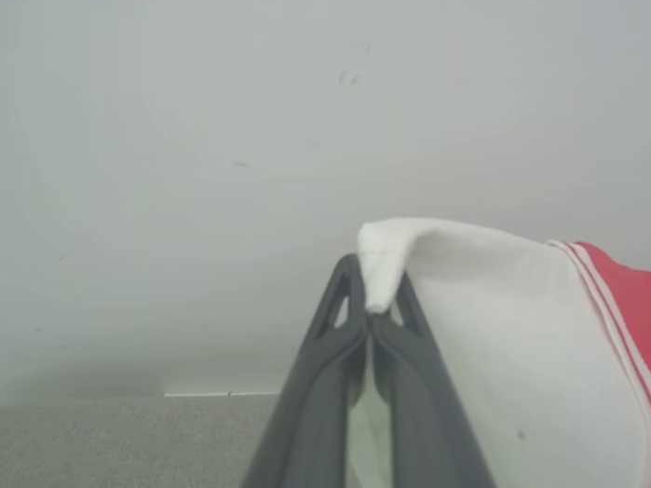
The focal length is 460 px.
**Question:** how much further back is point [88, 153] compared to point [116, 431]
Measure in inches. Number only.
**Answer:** 3.6

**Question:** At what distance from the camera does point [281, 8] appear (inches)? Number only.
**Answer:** 15.9

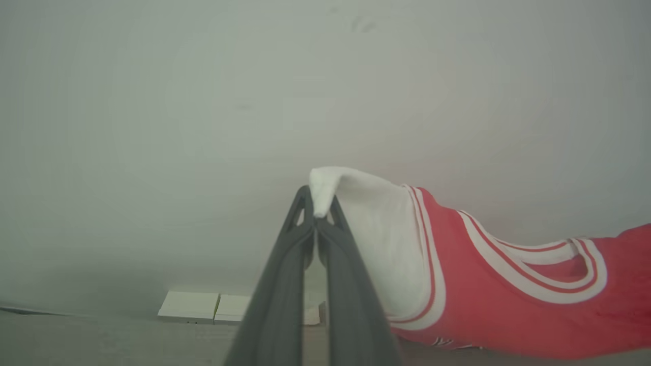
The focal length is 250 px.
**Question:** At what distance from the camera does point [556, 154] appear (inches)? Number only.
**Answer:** 11.7

